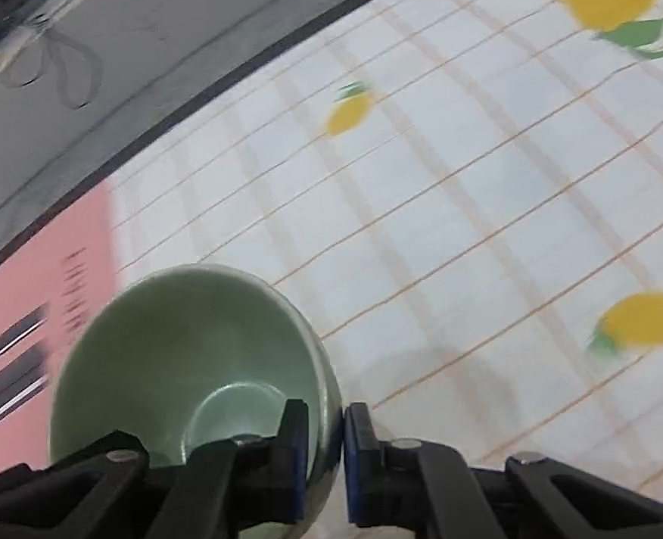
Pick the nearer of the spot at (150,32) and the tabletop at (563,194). The tabletop at (563,194)
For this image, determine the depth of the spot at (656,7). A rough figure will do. 30 cm
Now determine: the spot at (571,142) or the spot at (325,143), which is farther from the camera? The spot at (325,143)
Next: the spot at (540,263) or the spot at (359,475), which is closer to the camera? The spot at (359,475)
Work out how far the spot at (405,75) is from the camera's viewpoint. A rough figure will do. 36 cm
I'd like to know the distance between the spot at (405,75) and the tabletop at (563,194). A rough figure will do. 15 cm
